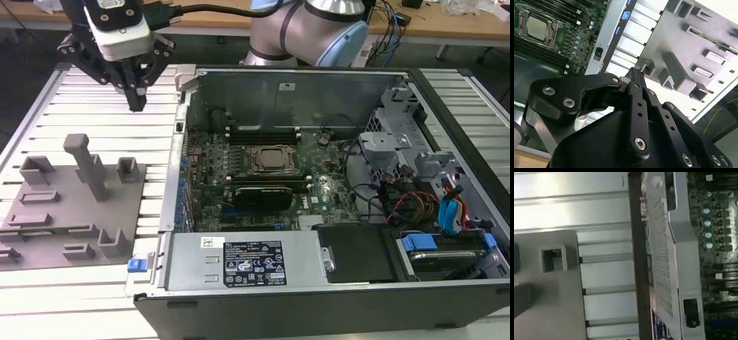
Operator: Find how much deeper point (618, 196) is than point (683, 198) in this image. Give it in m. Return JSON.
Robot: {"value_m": 0.150}
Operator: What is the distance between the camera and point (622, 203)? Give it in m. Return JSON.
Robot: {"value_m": 0.372}
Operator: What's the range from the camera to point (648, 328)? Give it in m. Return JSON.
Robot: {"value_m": 0.359}
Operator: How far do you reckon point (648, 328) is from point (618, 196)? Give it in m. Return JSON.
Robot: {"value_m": 0.166}
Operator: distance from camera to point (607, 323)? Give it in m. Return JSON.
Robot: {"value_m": 0.375}
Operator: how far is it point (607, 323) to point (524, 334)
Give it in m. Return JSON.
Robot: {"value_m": 0.101}
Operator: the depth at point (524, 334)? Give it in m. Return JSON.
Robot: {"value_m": 0.361}
